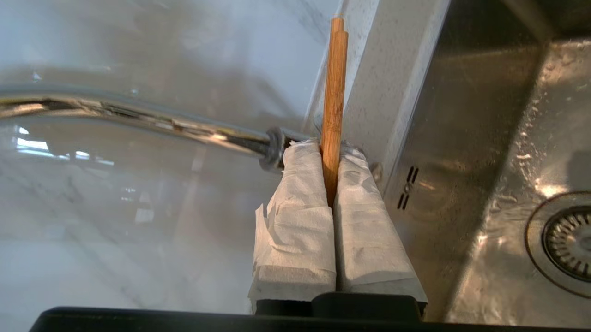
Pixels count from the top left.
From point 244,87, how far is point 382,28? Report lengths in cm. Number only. 17.7
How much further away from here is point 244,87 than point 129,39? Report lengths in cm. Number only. 6.2
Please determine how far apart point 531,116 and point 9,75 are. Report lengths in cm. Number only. 57.3
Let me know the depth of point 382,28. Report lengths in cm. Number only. 34.8
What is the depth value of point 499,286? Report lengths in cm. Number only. 39.9
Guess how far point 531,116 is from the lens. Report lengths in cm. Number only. 40.4
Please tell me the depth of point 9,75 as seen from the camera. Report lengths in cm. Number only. 22.8
